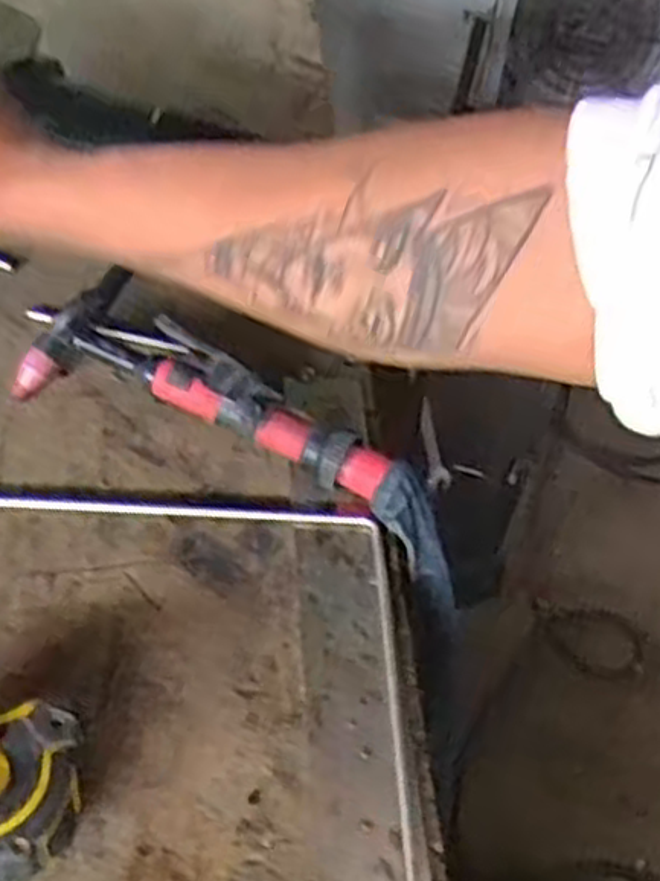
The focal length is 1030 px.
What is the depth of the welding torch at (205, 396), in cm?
53.4
